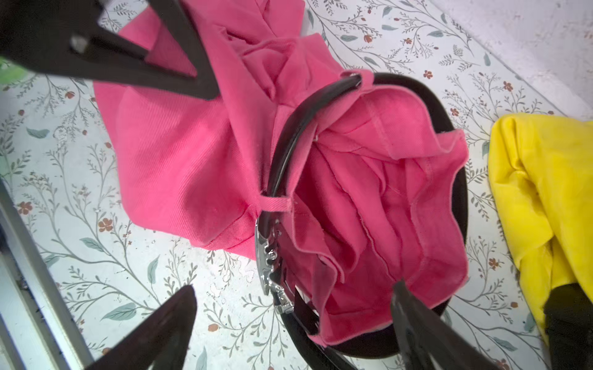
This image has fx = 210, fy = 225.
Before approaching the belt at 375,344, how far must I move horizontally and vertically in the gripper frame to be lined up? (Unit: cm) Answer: It's 7.9 centimetres right and 13.8 centimetres down.
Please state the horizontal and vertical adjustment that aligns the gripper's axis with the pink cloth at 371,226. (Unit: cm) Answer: Go 8.9 centimetres right and 6.5 centimetres down.
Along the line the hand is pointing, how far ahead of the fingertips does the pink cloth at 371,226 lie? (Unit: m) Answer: 0.132 metres.
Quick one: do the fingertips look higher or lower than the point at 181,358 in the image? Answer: The fingertips are higher in the image.
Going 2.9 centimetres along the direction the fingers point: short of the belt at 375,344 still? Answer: Yes
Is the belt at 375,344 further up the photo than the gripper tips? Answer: No.
